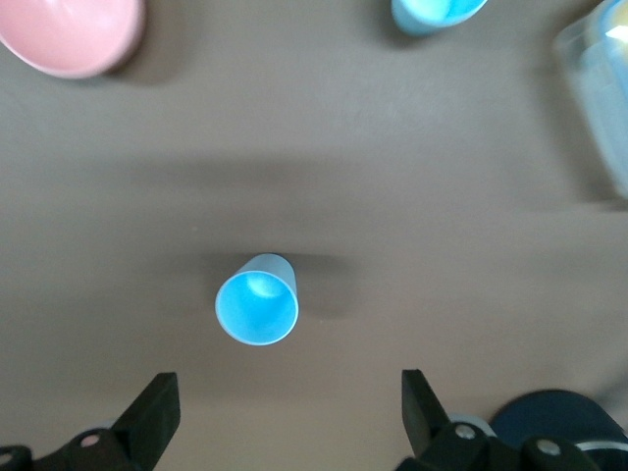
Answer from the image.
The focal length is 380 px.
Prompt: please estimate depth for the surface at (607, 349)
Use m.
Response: 0.446 metres

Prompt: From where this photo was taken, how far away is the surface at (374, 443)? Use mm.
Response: 498 millimetres

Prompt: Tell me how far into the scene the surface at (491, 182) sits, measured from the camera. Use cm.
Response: 39.7 centimetres

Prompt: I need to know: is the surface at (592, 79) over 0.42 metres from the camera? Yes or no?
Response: no

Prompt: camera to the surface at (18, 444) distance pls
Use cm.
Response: 52.0 centimetres

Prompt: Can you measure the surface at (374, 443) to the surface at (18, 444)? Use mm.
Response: 487 millimetres

